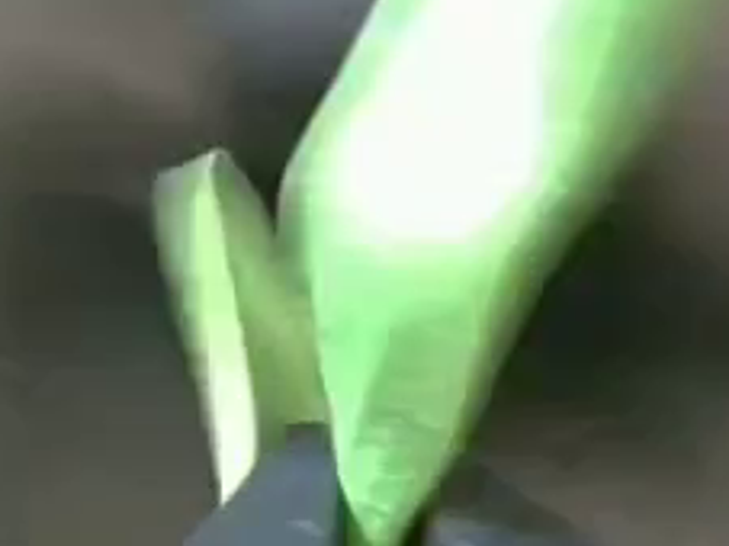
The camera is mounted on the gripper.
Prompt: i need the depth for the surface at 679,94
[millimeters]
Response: 106 millimeters

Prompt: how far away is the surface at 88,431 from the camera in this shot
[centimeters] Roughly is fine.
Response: 12 centimeters

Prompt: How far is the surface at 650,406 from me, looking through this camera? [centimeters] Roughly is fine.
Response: 11 centimeters

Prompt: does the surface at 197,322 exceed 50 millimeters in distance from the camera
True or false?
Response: true

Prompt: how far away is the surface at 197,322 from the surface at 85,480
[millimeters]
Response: 27 millimeters

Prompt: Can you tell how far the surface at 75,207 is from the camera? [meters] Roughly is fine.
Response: 0.11 meters

